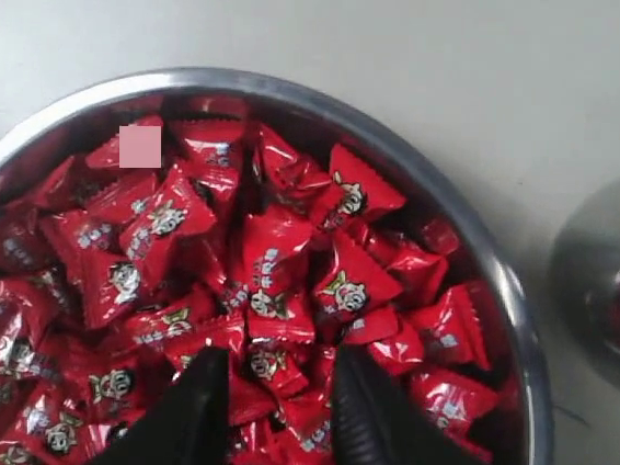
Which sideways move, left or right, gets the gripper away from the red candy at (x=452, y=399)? left
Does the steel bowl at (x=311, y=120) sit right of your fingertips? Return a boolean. true
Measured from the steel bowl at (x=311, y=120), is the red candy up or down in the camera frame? down
